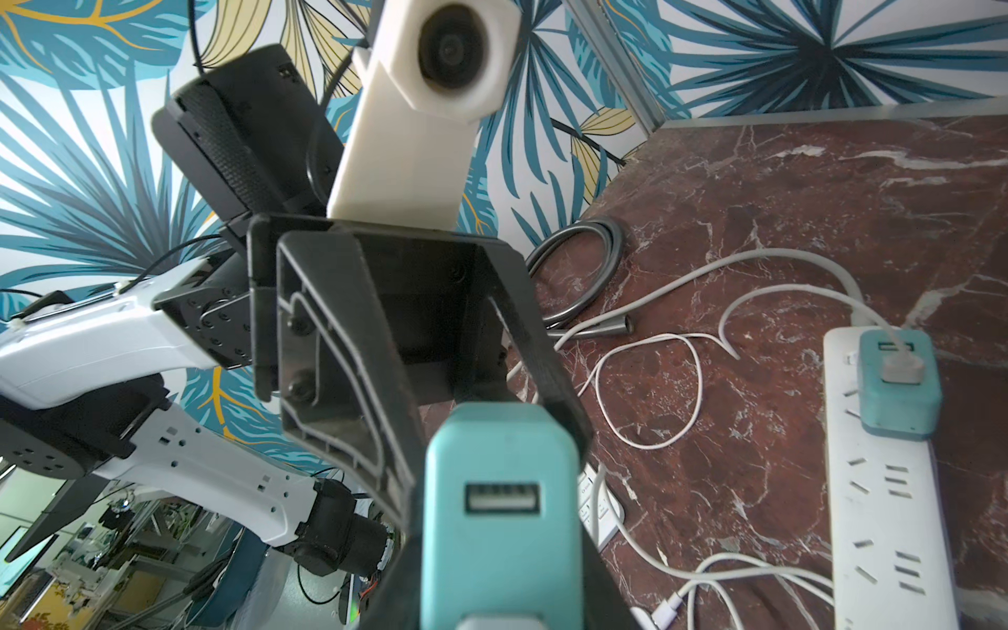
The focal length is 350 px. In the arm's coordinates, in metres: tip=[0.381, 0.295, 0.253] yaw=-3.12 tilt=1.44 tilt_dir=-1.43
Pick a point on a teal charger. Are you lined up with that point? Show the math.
Teal charger: pixel (502, 526)
Spot straight below the gripper: (497, 511)
Gap right in the image ≈ 0.025 m
Gap up in the image ≈ -0.021 m
Image right, in the arm's axes = (cos(yaw), sin(yaw)) = (cos(-3.12), sin(-3.12)) = (-1.000, -0.022)
Image up, in the arm's axes = (-sin(yaw), cos(yaw)) = (0.022, -1.000)
Move = gap right × image right + gap up × image up = 0.025 × (-1.000, -0.022) + (-0.021) × (0.022, -1.000) = (-0.025, 0.020) m
Goal = tip + move = (0.381, 0.295) + (-0.025, 0.020) = (0.356, 0.315) m
Distance to move = √((-0.025)² + 0.020²) = 0.032 m
Lined up (within 0.02 m)? 0.032 ≥ 0.02, so no
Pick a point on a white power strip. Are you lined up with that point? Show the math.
White power strip: pixel (890, 549)
Spot straight below the gripper: (497, 511)
Gap right in the image ≈ 0.085 m
Gap up in the image ≈ 0.032 m, ignoring height (the point only appears below the landing spot because of the viewpoint)
Image right, in the arm's axes = (cos(yaw), sin(yaw)) = (cos(-3.12), sin(-3.12)) = (-1.000, -0.022)
Image up, in the arm's axes = (-sin(yaw), cos(yaw)) = (0.022, -1.000)
Move = gap right × image right + gap up × image up = 0.085 × (-1.000, -0.022) + 0.032 × (0.022, -1.000) = (-0.084, -0.034) m
Goal = tip + move = (0.381, 0.295) + (-0.084, -0.034) = (0.297, 0.261) m
Distance to move = √((-0.084)² + (-0.034)²) = 0.091 m
Lined up (within 0.02 m)? 0.091 ≥ 0.02, so no
